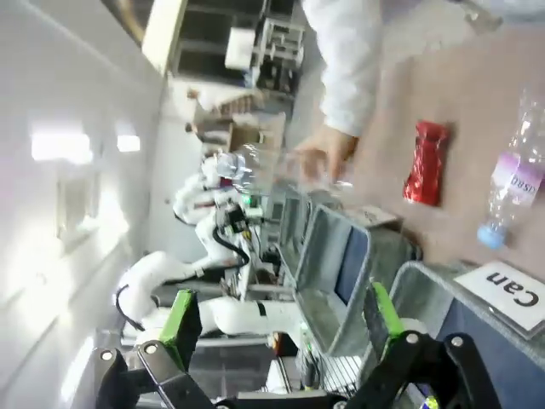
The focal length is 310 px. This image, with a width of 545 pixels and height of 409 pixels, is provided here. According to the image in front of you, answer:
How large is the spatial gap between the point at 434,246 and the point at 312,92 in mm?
3991

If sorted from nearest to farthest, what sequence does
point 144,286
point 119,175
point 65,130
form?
point 144,286, point 65,130, point 119,175

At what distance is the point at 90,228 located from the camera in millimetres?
3140

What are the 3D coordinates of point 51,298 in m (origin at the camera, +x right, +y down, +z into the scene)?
(-2.088, 0.830, 2.306)

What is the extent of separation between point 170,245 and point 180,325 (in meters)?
5.722

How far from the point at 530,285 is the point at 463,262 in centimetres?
12.4

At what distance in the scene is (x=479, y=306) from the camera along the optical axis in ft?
0.732

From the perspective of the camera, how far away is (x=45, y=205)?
86.09 inches

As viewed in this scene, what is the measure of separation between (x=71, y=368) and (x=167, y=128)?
413.2cm

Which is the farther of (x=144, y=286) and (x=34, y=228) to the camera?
(x=34, y=228)

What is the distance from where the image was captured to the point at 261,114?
5127mm

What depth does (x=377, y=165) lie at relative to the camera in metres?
0.601

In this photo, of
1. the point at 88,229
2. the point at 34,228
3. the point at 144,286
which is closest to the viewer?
the point at 144,286

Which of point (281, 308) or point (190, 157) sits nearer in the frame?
point (281, 308)

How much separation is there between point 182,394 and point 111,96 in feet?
12.928

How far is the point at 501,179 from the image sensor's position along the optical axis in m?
0.244

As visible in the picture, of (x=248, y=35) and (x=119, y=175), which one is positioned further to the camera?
(x=248, y=35)

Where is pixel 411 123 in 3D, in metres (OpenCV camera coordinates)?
(0.243, -0.153, 0.492)

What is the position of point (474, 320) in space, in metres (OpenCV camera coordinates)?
(0.239, 0.131, 0.296)

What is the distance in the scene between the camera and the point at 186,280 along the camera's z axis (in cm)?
117.9

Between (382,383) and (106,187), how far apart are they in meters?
4.028

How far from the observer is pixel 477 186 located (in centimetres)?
33.5

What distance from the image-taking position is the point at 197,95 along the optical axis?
5124 millimetres
